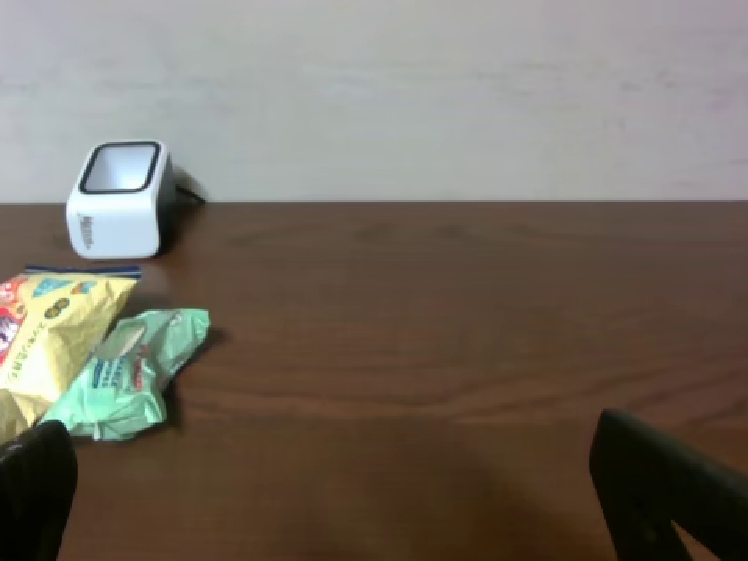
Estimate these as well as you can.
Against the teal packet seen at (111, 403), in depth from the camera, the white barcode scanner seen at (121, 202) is farther.
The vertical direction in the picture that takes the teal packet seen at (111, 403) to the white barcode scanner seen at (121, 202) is up.
